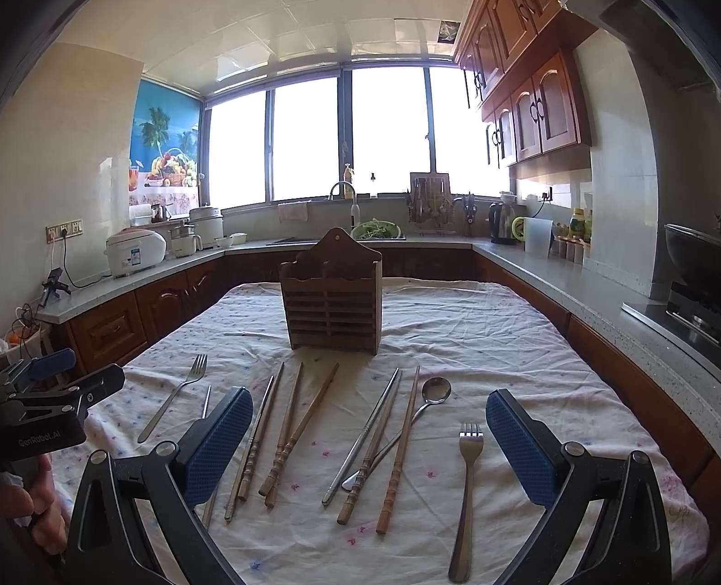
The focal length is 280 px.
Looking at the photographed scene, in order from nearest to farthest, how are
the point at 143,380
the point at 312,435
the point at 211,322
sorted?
the point at 312,435
the point at 143,380
the point at 211,322

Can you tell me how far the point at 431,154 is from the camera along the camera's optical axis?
1907 millimetres

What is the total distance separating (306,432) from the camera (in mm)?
251

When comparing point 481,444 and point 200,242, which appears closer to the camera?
point 481,444

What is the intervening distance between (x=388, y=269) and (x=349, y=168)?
2.974ft

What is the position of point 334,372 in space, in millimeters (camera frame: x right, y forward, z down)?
(-35, 359, 105)

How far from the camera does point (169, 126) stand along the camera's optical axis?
155.6cm

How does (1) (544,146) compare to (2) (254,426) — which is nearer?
(2) (254,426)

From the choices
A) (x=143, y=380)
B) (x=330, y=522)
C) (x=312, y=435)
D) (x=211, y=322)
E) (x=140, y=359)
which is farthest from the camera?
(x=211, y=322)

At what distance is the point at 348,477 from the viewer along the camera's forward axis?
19.6cm

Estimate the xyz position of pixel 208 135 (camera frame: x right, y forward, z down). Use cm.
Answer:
(-141.3, 202.9, -148.4)

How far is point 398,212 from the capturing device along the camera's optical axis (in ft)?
6.144

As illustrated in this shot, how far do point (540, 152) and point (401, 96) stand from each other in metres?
1.364

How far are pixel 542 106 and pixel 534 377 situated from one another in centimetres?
119.6

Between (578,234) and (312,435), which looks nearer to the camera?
(312,435)

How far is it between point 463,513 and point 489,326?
14.88 inches

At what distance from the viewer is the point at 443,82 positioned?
1722mm

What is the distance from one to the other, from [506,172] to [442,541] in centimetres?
230.9

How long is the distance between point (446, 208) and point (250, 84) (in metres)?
2.037

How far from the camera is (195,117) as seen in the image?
185.1 centimetres

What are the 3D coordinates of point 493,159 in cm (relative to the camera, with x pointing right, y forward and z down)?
(88.4, 158.4, -90.9)

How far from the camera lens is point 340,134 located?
1.951 m

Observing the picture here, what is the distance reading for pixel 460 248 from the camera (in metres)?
1.363
